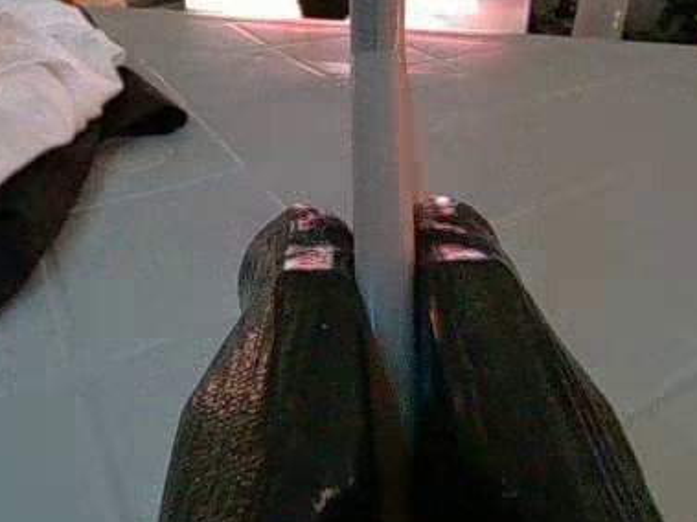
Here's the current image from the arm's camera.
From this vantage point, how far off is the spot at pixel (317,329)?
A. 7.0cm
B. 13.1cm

A. 7.0cm

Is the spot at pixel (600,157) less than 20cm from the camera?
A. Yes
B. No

B. No

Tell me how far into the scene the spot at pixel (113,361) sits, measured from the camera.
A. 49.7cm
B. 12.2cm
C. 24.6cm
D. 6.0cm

C. 24.6cm

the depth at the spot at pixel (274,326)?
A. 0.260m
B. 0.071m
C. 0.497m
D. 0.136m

B. 0.071m

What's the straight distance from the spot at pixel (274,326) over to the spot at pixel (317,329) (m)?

0.004m

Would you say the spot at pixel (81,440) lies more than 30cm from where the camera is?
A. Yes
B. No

B. No

